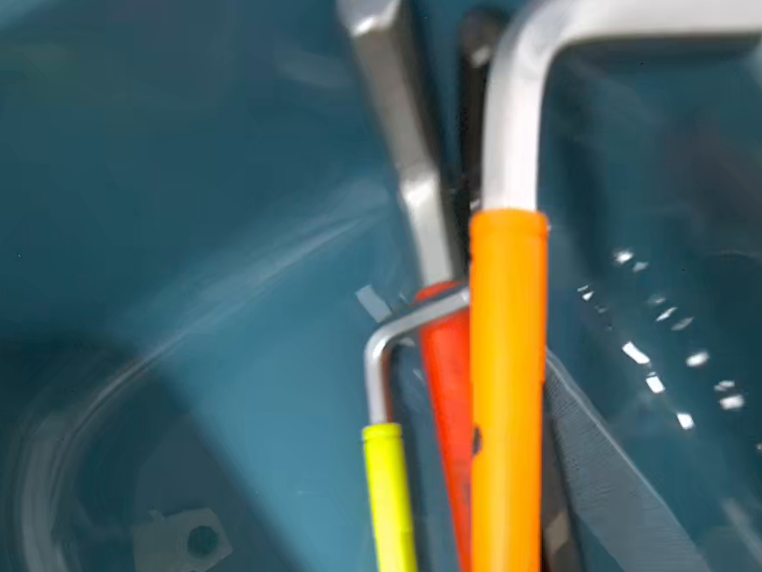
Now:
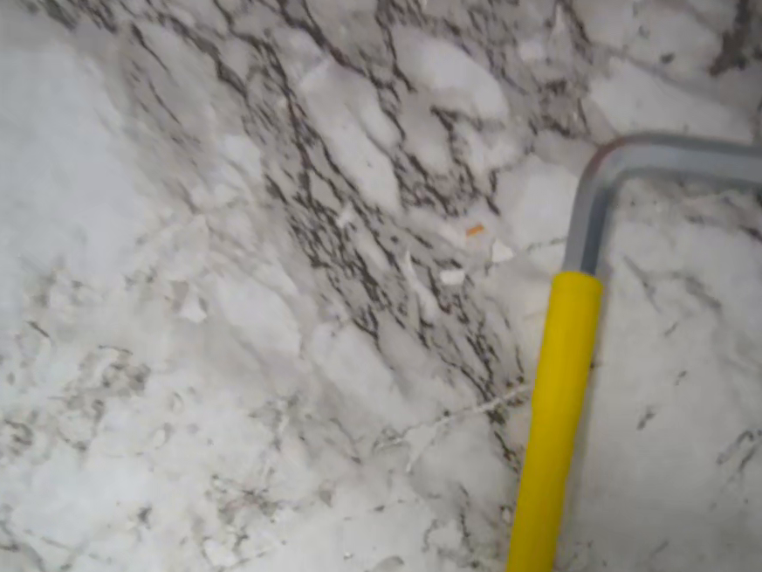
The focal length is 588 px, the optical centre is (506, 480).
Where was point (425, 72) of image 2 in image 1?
out of view
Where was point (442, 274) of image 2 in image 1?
out of view
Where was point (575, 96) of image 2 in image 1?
out of view
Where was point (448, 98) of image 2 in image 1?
out of view
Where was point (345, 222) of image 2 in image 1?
out of view
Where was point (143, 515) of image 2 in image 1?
out of view
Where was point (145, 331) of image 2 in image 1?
out of view
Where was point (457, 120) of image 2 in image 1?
out of view
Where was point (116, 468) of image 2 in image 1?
out of view
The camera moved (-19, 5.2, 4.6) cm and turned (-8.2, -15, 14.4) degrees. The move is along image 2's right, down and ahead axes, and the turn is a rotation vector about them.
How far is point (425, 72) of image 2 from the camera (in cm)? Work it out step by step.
Same point in image 1: out of view, so can't triangulate
Estimated depth ~ 11.3 cm
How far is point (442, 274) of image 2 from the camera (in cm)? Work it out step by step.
Same point in image 1: out of view, so can't triangulate
Estimated depth ~ 11.3 cm
